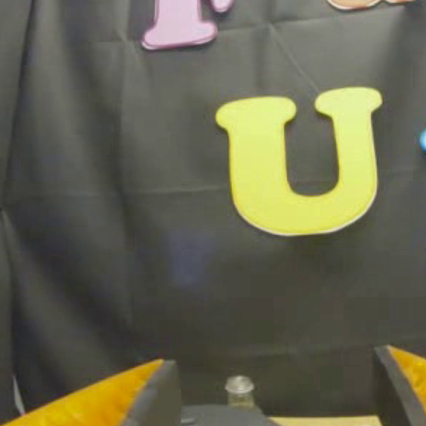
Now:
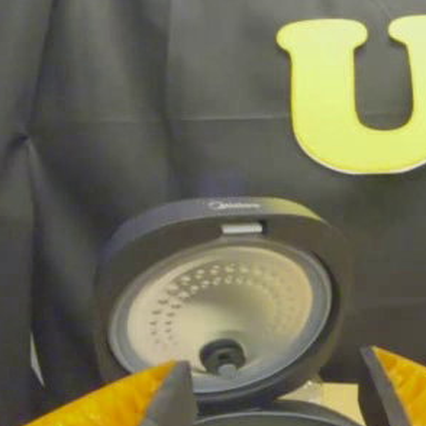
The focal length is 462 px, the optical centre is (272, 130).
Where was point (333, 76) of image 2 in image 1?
[267, 149]
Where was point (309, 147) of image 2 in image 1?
[247, 213]
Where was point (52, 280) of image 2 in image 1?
[31, 334]
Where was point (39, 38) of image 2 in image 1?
[8, 116]
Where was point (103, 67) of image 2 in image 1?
[65, 144]
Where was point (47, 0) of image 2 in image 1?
[13, 81]
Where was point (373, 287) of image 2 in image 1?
[315, 334]
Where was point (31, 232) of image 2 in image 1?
[9, 292]
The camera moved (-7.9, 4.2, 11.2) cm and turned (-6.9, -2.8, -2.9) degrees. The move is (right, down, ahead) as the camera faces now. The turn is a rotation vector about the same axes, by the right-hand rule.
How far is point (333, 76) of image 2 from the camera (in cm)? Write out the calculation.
In image 1: (267, 149)
Lens distortion: too large to triangulate
Depth ≈ 86.9 cm
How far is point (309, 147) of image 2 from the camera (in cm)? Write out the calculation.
In image 1: (247, 213)
Lens distortion: too large to triangulate
Depth ≈ 85.0 cm
